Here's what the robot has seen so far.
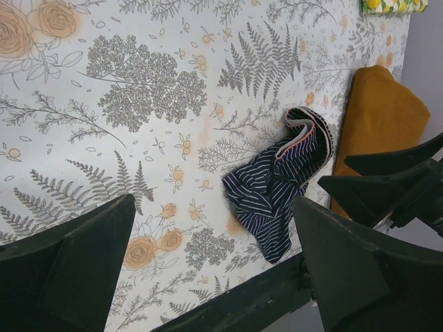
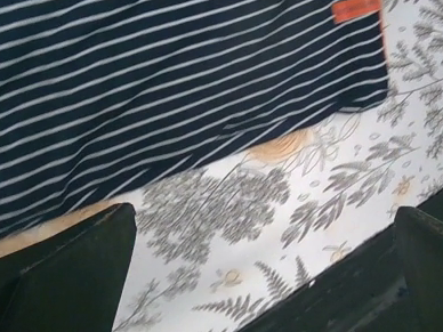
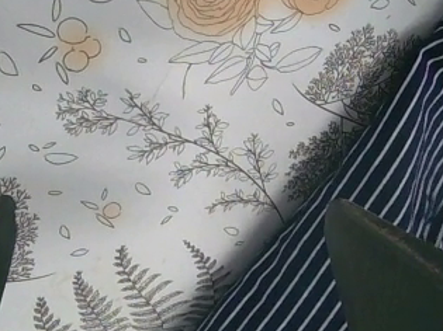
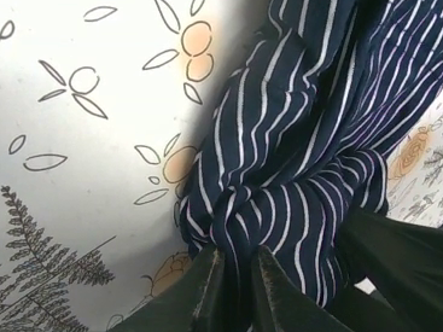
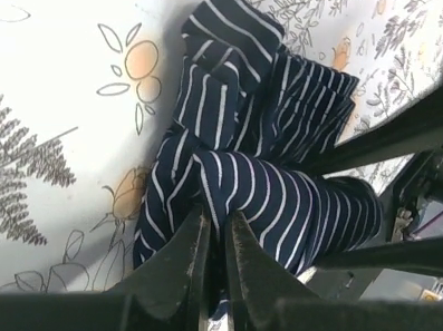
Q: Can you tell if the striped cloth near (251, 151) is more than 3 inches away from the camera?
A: yep
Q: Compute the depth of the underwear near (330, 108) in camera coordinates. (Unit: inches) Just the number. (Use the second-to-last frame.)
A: 5.7
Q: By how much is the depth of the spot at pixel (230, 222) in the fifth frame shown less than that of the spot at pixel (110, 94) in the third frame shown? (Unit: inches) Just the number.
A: 2.2
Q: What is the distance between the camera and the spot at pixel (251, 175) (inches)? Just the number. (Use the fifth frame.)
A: 5.7
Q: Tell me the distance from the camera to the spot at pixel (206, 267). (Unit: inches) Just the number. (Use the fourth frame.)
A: 4.6
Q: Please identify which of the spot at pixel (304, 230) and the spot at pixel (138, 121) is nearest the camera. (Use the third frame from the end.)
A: spot at pixel (138, 121)
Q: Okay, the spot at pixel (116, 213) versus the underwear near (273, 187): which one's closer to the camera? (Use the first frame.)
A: spot at pixel (116, 213)
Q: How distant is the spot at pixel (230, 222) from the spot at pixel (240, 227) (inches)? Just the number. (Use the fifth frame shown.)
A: 0.3
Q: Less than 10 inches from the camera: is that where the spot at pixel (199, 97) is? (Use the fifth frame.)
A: yep
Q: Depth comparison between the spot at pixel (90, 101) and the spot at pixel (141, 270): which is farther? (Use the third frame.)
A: spot at pixel (141, 270)
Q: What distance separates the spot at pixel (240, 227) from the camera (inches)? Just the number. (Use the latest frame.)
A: 4.8
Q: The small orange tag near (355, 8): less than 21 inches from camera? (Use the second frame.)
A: yep
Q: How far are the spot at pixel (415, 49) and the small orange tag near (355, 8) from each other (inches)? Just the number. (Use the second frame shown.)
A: 2.2
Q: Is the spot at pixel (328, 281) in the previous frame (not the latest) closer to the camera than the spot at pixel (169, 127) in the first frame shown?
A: yep
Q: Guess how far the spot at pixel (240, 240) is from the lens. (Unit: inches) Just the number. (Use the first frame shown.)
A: 15.9
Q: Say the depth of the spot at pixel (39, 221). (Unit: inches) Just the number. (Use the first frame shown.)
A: 9.5
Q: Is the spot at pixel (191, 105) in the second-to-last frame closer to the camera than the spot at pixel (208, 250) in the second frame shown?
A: yep
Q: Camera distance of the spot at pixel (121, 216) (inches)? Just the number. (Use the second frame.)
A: 5.6
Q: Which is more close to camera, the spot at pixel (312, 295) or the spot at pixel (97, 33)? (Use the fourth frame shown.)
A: spot at pixel (97, 33)
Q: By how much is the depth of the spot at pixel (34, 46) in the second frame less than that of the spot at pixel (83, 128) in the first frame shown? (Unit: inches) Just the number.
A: 2.5
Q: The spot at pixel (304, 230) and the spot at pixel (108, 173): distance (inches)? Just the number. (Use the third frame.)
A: 3.4
